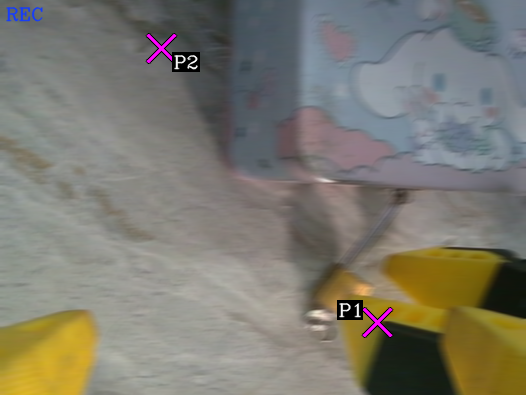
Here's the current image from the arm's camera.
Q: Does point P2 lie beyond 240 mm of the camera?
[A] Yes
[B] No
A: B
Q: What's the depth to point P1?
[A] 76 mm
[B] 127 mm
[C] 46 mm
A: B
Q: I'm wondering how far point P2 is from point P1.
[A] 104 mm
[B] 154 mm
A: B
